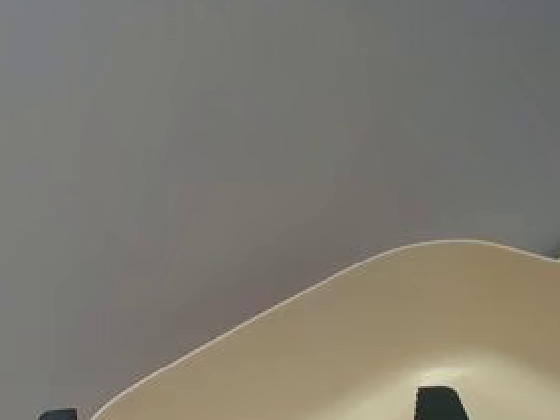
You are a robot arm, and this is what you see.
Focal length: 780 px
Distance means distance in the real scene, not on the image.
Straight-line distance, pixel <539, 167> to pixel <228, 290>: 10 in.
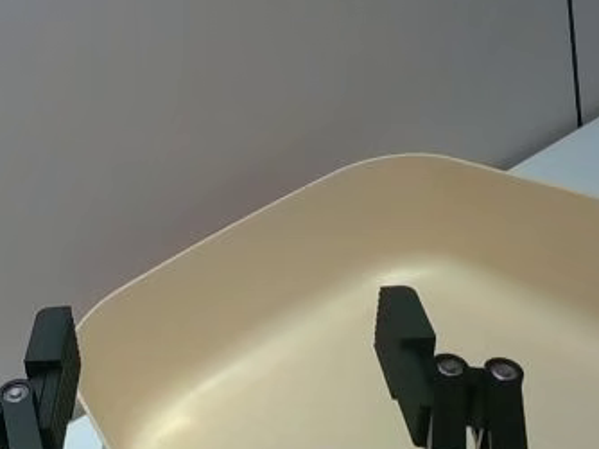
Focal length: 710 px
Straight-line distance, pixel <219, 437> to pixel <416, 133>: 10 in.
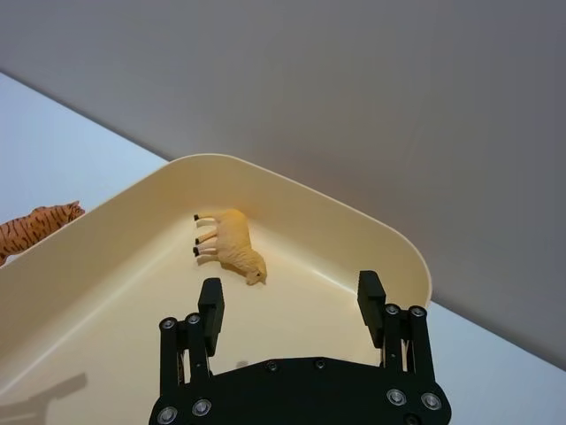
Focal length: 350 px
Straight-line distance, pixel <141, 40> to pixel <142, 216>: 7 in.
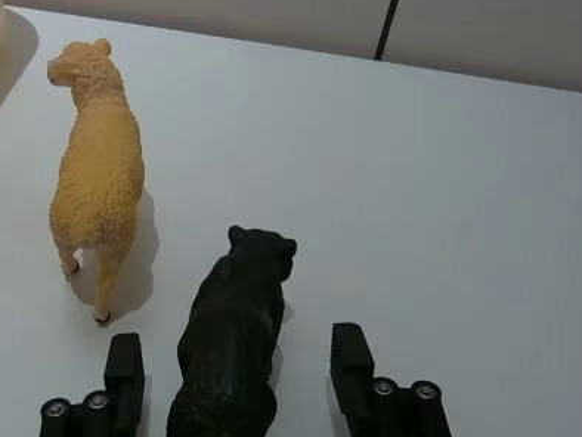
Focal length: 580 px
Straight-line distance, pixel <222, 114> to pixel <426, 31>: 6 in.
